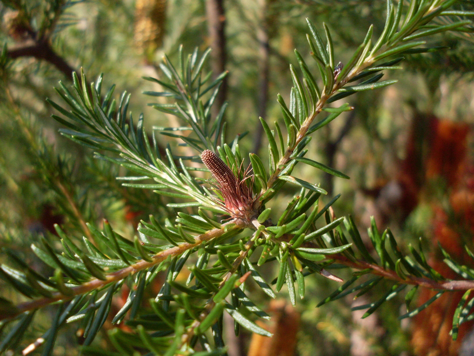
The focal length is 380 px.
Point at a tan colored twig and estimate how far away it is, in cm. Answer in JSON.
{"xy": [123, 271], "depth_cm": 11.0}
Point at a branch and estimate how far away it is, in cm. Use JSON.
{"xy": [221, 285], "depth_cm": 11.2}
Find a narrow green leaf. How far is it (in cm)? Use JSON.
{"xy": [302, 183], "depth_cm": 11.6}
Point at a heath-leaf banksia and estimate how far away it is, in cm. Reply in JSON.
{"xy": [231, 187], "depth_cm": 12.4}
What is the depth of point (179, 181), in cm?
13.5
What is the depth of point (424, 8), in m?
0.103
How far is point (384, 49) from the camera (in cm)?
11.1
